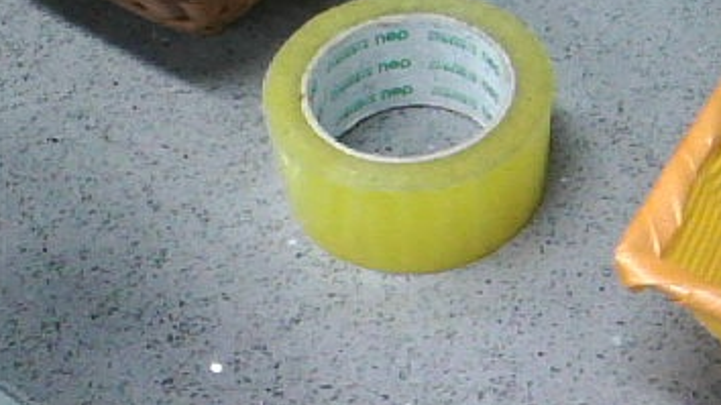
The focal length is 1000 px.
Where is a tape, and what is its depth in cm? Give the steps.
Position in the image: (398, 214)
Opposite edges: (269, 132), (548, 132)
Apparent size = 548 - 269 = 279 px
Physical size ~ 10.4 cm
Depth = focal length * physical size / apparent size = 1000 * 10.4 / 279 = 37.3 cm
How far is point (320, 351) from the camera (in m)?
0.373
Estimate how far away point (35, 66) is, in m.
0.476
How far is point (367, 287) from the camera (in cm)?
38.9
